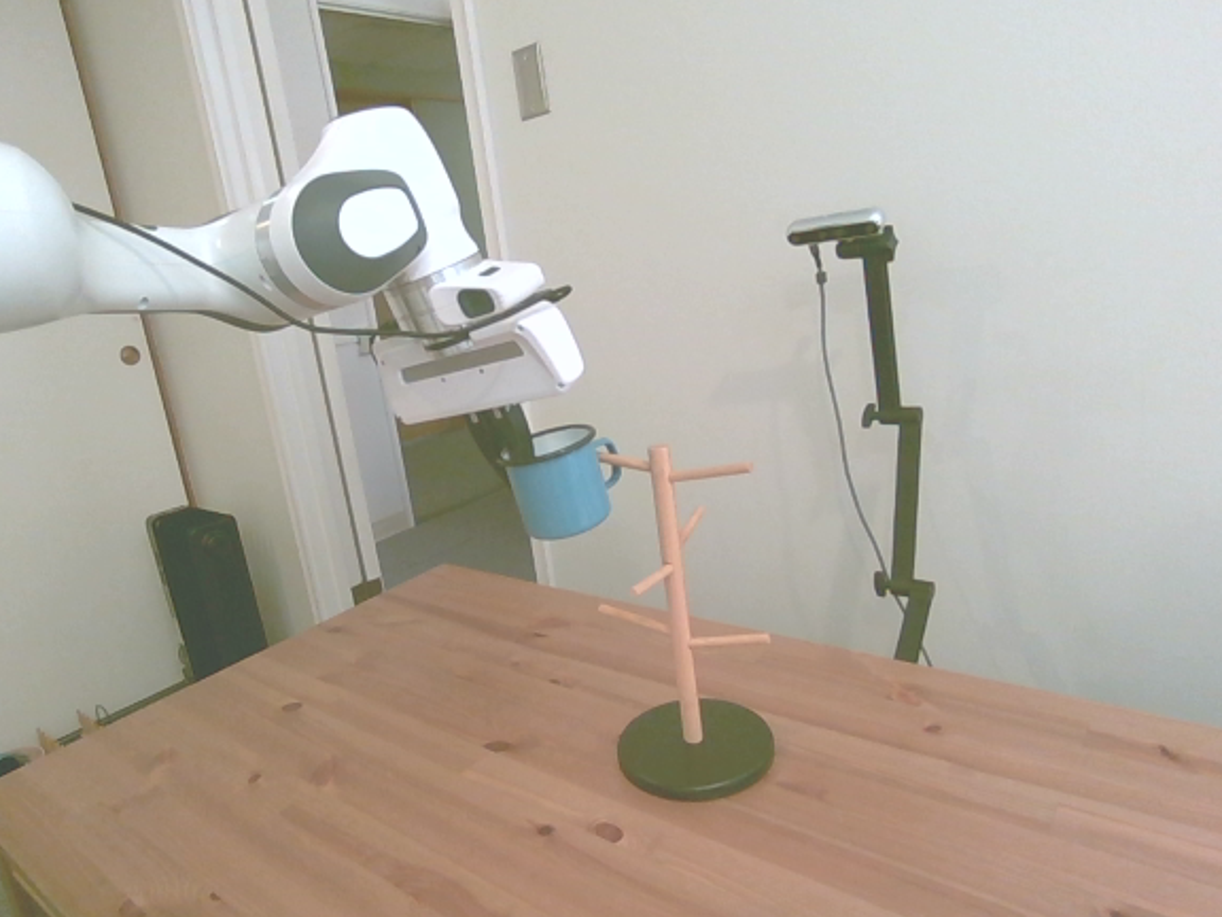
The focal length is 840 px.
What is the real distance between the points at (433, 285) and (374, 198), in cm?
8.9
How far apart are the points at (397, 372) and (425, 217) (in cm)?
16.5
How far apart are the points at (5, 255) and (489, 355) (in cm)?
35.3
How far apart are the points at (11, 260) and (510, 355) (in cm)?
35.1
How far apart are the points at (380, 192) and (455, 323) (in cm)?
11.8
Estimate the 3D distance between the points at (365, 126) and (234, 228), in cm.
12.5
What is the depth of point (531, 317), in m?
0.658
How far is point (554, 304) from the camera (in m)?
0.683
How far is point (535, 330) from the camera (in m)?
0.659
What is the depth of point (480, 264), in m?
0.690
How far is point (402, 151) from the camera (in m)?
0.640
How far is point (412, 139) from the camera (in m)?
0.647
